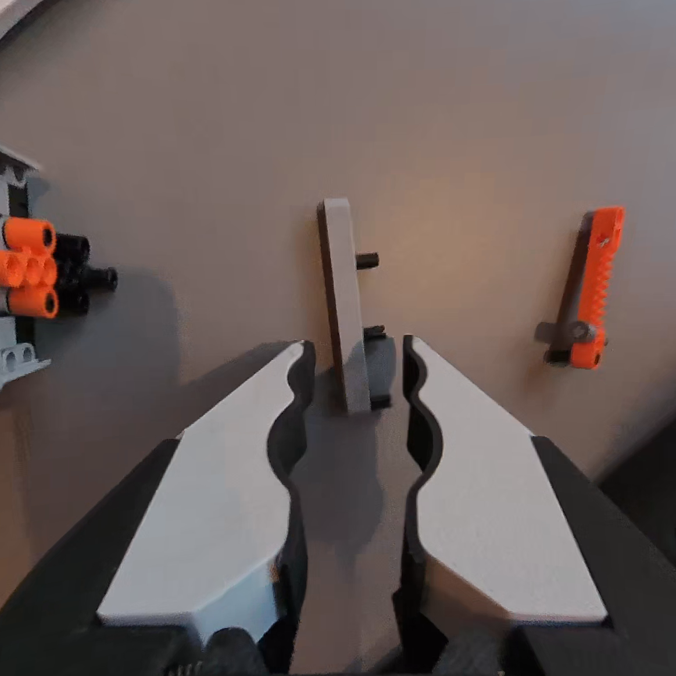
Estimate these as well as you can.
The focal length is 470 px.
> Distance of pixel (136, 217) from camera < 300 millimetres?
Yes.
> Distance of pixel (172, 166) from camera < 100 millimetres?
No.
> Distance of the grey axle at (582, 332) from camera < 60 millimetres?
No.
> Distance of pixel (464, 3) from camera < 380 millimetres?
Yes.
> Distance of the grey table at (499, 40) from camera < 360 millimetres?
Yes.
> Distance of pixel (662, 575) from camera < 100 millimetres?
Yes.
